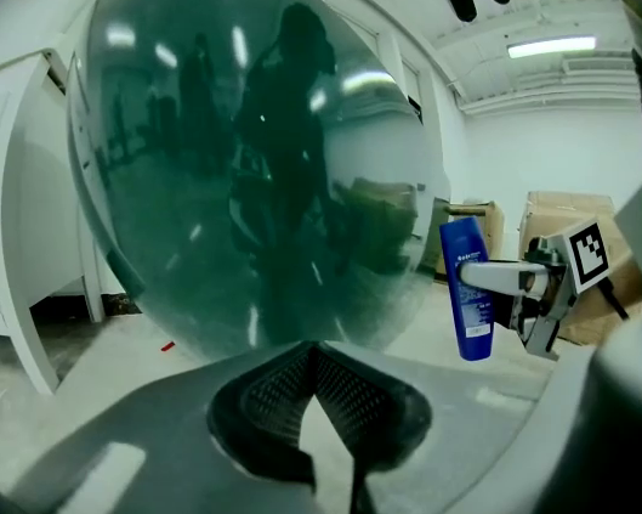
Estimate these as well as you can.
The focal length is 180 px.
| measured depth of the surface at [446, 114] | 1726 millimetres |
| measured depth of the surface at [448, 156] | 1769 millimetres |
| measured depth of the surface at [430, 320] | 661 millimetres |
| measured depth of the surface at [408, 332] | 597 millimetres |
